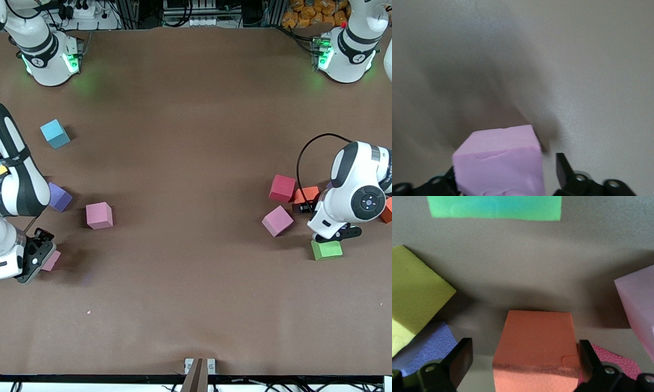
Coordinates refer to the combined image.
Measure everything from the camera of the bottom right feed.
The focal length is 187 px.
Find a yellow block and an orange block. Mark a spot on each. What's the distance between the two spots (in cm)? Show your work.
Yellow block: at (408, 293), depth: about 13.2 cm
Orange block: at (536, 346), depth: about 13.8 cm
Difference across the image: about 10.0 cm
Depth difference = 13.8 - 13.2 = 0.6 cm
Straight-line distance = sqrt(difference across the image^2 + depth difference^2) = sqrt(10.0^2 + 0.6^2) = 10.0 cm
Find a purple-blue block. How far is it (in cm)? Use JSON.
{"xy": [426, 346], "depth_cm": 15.9}
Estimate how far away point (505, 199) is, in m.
0.081
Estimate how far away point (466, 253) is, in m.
0.156
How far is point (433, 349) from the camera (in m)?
0.165
